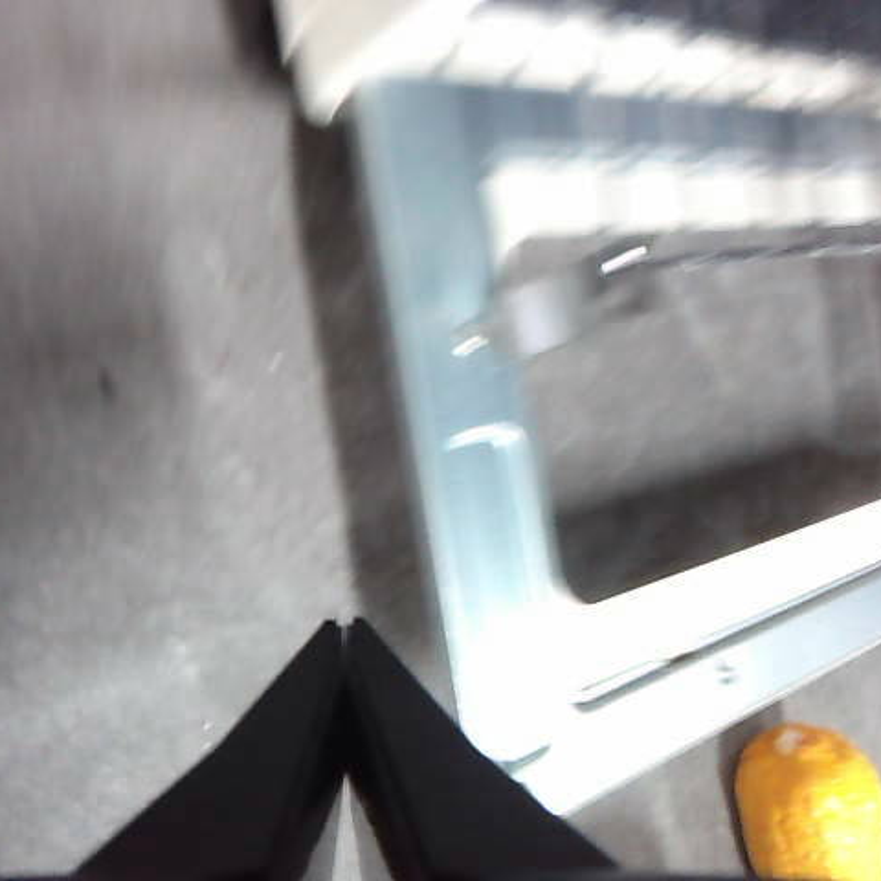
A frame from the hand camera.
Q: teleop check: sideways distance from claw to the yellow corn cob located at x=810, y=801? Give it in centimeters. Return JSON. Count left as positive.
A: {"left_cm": -14.2}
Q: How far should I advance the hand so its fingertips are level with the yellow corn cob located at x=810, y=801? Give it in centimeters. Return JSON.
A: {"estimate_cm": 9.7}
